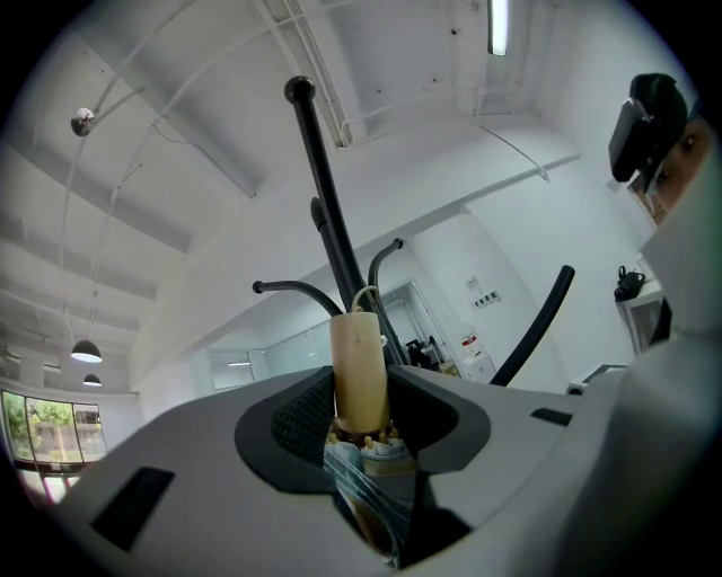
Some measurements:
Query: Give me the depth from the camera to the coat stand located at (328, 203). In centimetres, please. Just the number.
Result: 12.5
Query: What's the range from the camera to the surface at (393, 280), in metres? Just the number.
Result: 3.102
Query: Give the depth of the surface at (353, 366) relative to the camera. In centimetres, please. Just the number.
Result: 8.9
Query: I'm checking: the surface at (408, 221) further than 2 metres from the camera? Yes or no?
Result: no
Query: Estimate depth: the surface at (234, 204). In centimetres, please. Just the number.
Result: 172.6
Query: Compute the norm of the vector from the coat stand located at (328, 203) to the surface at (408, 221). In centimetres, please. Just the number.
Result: 112.0
